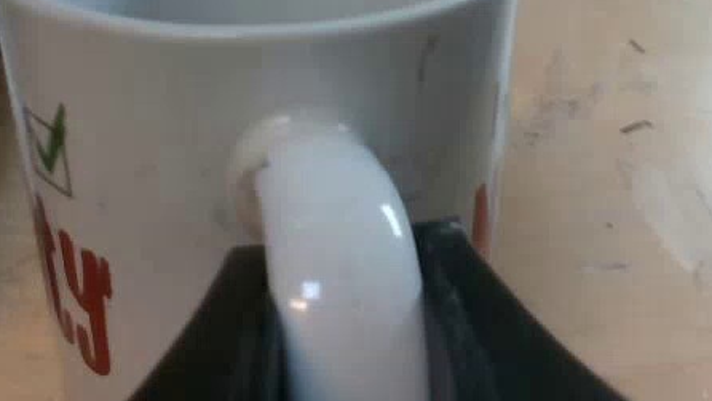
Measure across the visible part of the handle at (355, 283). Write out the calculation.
Physical span ~ 1.5 cm
Opposite edges: (276, 303), (418, 268)
Span in pixels = sqrt((418 - 276)**2 + (303 - 268)**2) = 146 px
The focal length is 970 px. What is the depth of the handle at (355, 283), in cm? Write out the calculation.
Distance from the camera = focal length * physical span / span in pixels = 970 * 1.5 / 146 = 10.0 cm
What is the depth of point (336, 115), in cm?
12.3
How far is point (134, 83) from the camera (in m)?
0.121
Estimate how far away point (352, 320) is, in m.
0.094
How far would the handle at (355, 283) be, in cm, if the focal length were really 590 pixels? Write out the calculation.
Distance from the camera = focal length * physical span / span in pixels = 590 * 1.5 / 146 = 6.1 cm
